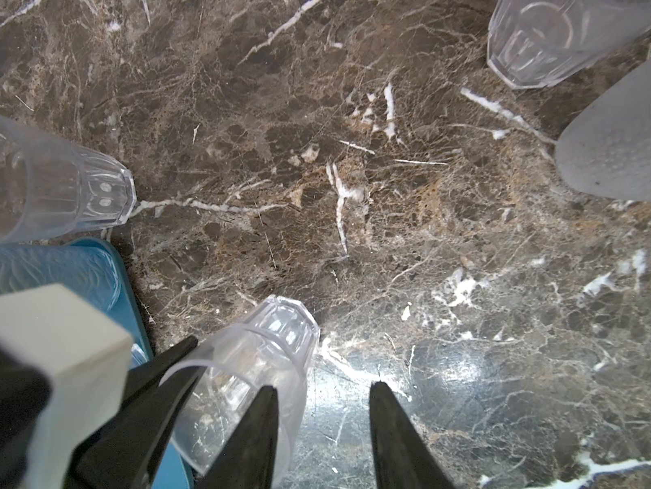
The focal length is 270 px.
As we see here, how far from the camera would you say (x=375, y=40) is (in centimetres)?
21.5

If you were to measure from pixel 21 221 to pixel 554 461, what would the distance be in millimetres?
416

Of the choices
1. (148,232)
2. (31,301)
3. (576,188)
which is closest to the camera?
(31,301)

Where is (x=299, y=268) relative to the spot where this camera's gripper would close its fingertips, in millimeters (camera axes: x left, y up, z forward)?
(22, 30, 144)

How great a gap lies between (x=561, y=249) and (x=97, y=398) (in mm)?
267

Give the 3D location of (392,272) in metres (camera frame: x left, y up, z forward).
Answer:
(-0.055, -0.021, 0.224)

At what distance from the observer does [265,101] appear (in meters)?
0.235

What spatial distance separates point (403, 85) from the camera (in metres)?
0.214

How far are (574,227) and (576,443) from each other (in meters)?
0.153

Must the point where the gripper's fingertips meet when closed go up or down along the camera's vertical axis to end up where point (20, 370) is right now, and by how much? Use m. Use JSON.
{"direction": "up", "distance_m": 0.028}

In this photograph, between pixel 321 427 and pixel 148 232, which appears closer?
pixel 321 427

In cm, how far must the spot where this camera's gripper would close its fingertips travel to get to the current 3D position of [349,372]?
15.3

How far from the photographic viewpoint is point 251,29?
0.233 m

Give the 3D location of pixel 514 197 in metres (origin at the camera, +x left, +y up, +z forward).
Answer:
(-0.141, 0.033, 0.205)

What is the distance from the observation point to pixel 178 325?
265mm

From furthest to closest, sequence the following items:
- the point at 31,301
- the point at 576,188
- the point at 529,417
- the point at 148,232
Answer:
1. the point at 148,232
2. the point at 529,417
3. the point at 576,188
4. the point at 31,301

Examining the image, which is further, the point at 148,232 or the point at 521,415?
the point at 148,232

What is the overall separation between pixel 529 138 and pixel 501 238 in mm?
71

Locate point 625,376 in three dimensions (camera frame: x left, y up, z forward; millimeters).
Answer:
(-218, -89, 199)

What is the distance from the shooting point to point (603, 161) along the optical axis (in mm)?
149

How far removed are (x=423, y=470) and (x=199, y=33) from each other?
0.317 m

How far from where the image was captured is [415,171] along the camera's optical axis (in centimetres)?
21.6

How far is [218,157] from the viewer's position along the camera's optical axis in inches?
9.70

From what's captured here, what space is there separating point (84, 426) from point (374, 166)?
0.687ft

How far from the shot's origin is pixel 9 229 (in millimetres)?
179

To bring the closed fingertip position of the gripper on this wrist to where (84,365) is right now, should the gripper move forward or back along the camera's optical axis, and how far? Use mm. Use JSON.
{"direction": "back", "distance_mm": 36}
